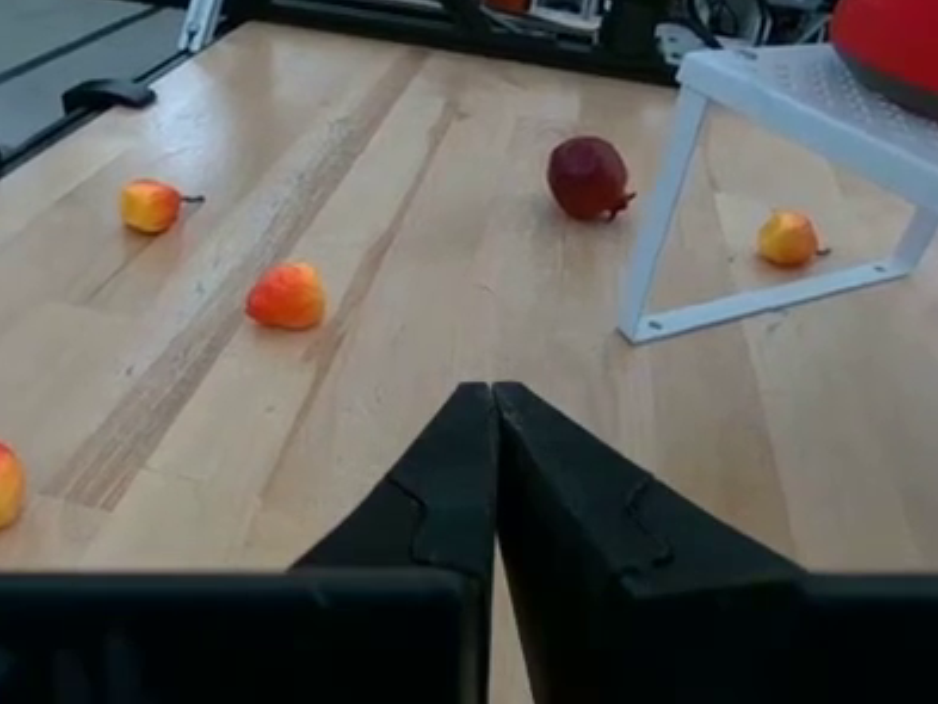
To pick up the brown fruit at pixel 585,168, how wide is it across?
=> Roughly 1.7 inches
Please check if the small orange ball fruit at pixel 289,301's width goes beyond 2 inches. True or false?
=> False
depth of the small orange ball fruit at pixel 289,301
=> Roughly 13.6 inches
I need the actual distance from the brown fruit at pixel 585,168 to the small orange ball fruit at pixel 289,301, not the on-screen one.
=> Roughly 7.9 inches
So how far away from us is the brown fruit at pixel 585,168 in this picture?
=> Roughly 17.7 inches
